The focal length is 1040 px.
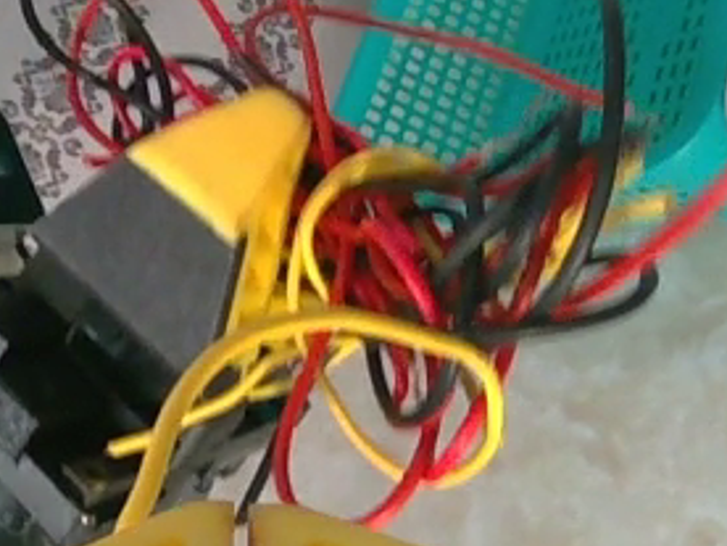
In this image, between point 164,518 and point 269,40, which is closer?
point 164,518

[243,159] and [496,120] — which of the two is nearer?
[243,159]

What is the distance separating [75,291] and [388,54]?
0.41 meters

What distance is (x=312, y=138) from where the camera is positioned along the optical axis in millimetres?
241

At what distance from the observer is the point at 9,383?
0.743 ft

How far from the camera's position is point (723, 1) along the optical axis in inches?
16.67

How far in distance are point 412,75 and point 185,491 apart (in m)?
0.42

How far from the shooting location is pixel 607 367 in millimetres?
525

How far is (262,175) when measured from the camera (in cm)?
22.9

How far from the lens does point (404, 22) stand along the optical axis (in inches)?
25.02

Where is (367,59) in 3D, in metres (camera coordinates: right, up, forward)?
(0.002, 0.129, 0.622)

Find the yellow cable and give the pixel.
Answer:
[372, 323]

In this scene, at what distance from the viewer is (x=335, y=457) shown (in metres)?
0.65

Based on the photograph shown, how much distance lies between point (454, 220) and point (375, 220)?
16mm

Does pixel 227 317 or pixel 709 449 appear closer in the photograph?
pixel 227 317

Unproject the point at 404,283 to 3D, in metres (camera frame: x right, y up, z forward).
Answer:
(0.008, -0.002, 0.221)

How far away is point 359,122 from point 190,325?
399mm

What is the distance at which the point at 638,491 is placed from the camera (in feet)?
1.59
